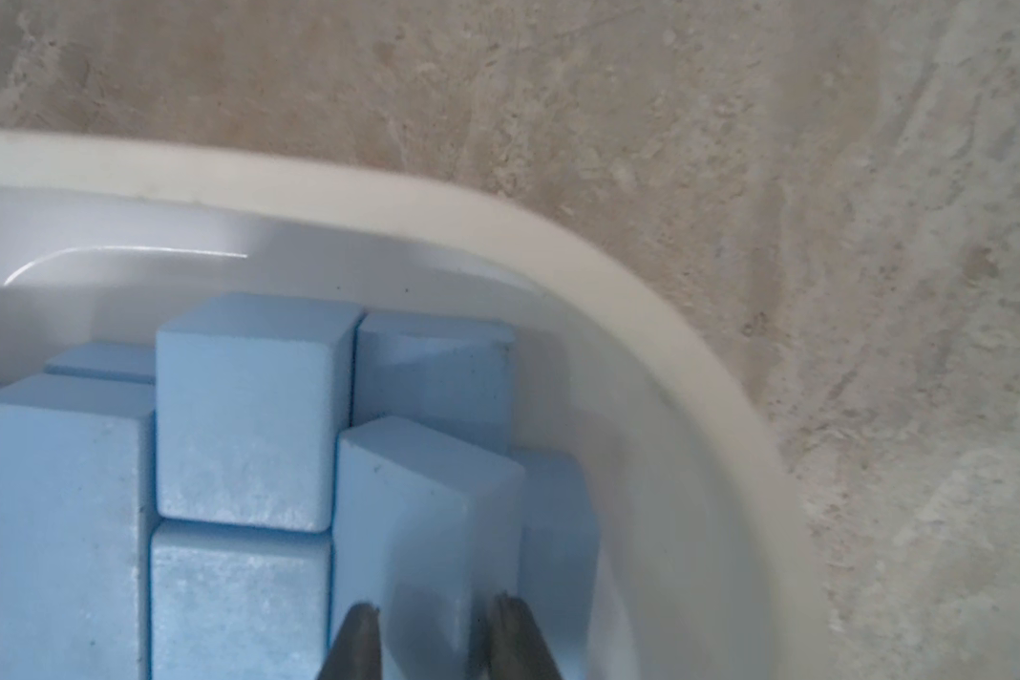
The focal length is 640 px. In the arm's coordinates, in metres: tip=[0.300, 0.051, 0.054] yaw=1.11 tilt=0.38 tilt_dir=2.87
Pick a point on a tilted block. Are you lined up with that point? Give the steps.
Tilted block: pixel (417, 498)
Spot straight below the gripper: (438, 630)
Error right in the image: about -0.004 m
Error up in the image: about 0.018 m
Image right, in the arm's axes = (cos(yaw), sin(yaw)) = (cos(1.11), sin(1.11)) = (0.445, 0.896)
Image up, in the arm's axes = (-sin(yaw), cos(yaw)) = (-0.896, 0.445)
Move = error right * image right + error up * image up = -0.004 * (0.445, 0.896) + 0.018 * (-0.896, 0.445) = (-0.018, 0.004) m
Target = tip + move = (0.300, 0.051) + (-0.018, 0.004) = (0.282, 0.055) m
Length of the move = sqrt((-0.018)^2 + 0.004^2) = 0.018 m
Lined up (within 0.02 m)? 0.018 < 0.02, so yes
